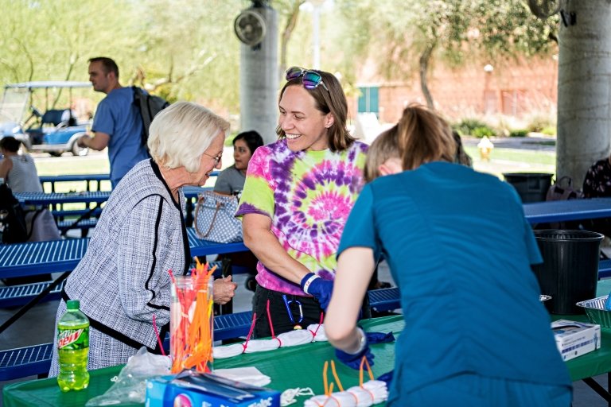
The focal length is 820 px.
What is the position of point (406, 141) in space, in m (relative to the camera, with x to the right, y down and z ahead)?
(0.21, -0.13, 1.71)

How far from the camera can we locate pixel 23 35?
28656 millimetres

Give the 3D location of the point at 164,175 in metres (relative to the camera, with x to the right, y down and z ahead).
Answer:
(-0.44, -0.09, 2.53)

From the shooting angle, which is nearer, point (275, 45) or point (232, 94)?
point (275, 45)

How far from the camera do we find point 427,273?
156cm

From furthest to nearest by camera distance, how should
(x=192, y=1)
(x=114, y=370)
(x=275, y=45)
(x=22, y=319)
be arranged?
1. (x=192, y=1)
2. (x=275, y=45)
3. (x=22, y=319)
4. (x=114, y=370)

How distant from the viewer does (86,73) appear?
30.2 metres

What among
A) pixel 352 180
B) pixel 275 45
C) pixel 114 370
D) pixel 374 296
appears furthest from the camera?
pixel 275 45

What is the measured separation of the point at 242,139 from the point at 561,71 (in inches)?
157

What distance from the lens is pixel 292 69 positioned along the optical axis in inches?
114

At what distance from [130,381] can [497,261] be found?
103 centimetres

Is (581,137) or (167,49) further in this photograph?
(167,49)

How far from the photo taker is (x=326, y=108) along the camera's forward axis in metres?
2.83

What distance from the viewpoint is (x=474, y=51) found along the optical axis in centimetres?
2898

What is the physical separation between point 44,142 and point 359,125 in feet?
33.1

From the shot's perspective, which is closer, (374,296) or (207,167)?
(207,167)

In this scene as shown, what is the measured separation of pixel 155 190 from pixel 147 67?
102ft

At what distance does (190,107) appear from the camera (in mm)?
2525

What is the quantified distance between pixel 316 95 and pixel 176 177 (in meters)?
0.59

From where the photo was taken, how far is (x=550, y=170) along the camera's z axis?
1822 centimetres

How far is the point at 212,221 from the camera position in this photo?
4.69 m

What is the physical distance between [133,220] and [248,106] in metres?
9.14

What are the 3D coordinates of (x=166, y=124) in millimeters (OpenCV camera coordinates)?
(-421, -240, 2484)
